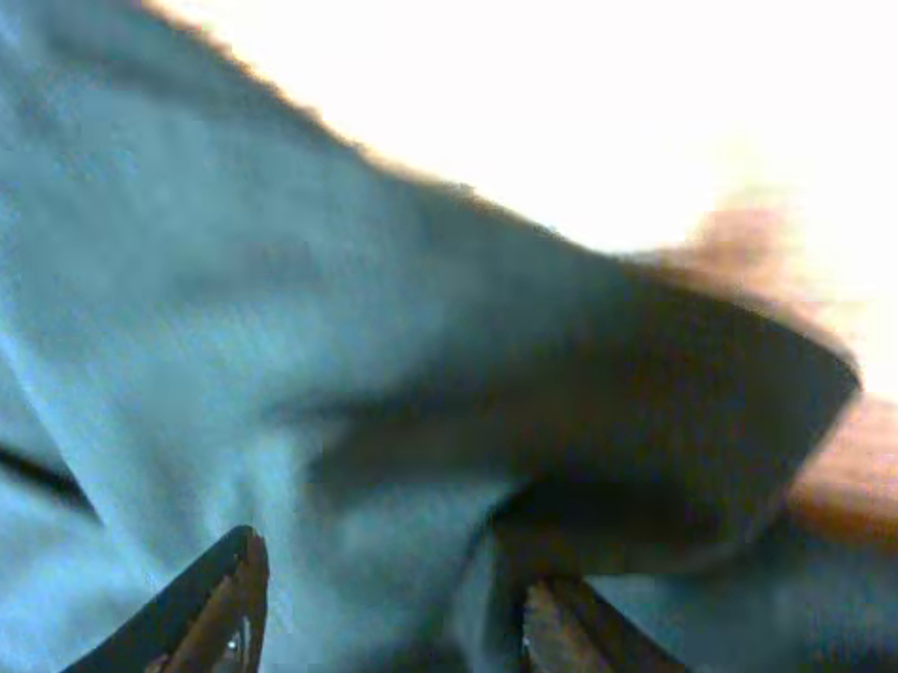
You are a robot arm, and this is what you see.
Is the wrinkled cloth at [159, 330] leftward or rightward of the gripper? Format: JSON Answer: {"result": "left"}
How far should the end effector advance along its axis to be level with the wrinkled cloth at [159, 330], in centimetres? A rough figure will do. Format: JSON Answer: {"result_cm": 7}
